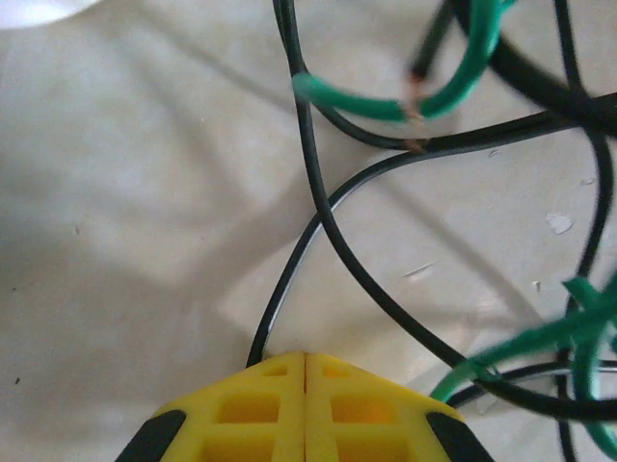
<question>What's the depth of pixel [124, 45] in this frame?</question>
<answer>Around 10 cm.</answer>
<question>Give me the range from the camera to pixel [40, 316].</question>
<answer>Around 9 cm.</answer>
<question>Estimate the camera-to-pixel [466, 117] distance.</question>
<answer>Around 11 cm.</answer>
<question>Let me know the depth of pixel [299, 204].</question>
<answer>Around 10 cm.</answer>
